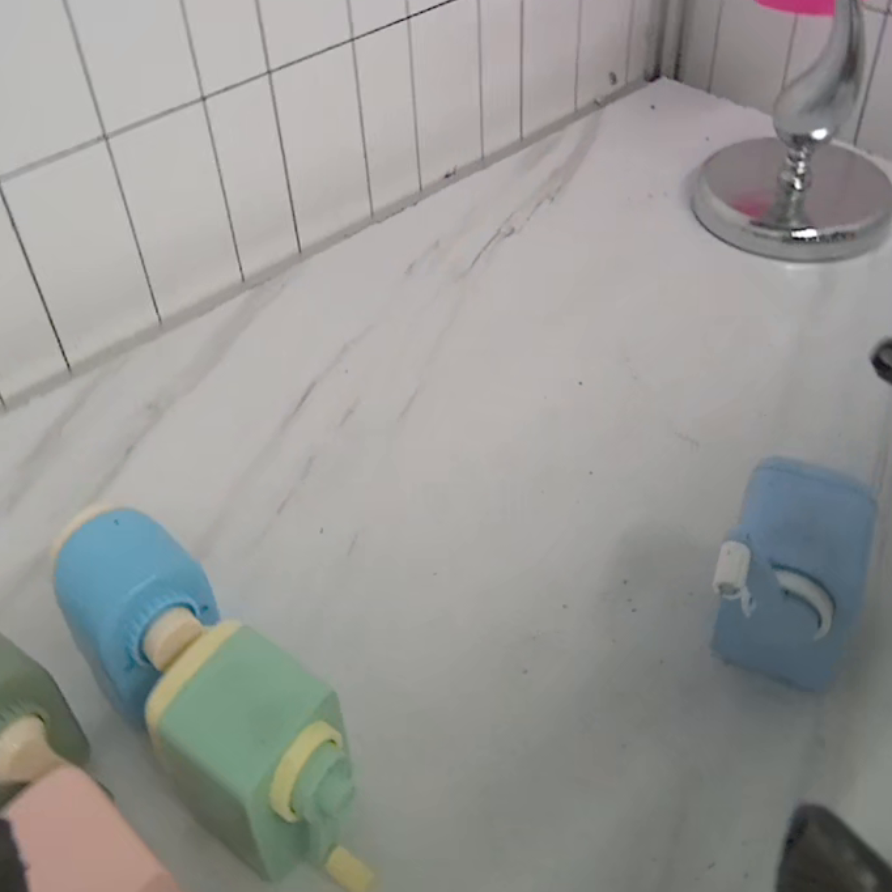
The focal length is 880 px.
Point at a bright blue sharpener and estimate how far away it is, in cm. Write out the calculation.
Position in the image: (798, 546)
Edges: (757, 671), (830, 469)
Span in the image = sqrt((830 - 757)**2 + (671 - 469)**2) = 215 px
True span ~ 9.2 cm
Depth = focal length * true span / span in the image = 880 * 9.2 / 215 = 37.7 cm
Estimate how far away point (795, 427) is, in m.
0.528
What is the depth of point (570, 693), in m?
0.414
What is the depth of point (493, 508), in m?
0.498
